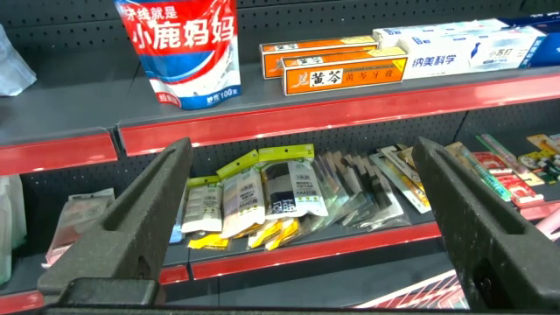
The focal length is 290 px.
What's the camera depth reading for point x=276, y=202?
688 millimetres

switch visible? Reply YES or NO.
NO

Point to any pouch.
x=179, y=48

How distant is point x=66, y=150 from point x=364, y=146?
759 millimetres

